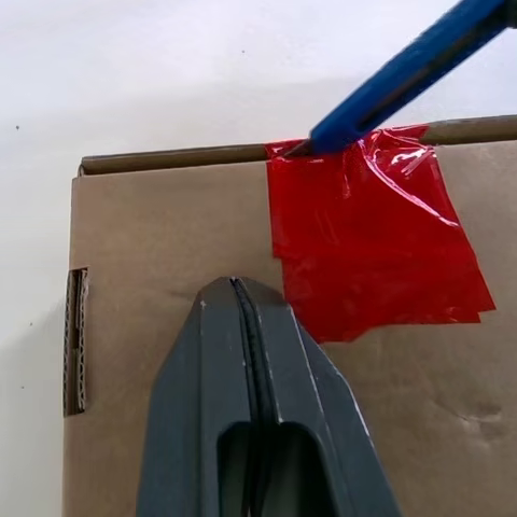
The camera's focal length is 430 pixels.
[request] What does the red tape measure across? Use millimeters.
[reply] 47
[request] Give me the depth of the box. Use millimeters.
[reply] 91
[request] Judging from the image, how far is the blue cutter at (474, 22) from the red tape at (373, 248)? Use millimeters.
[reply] 51
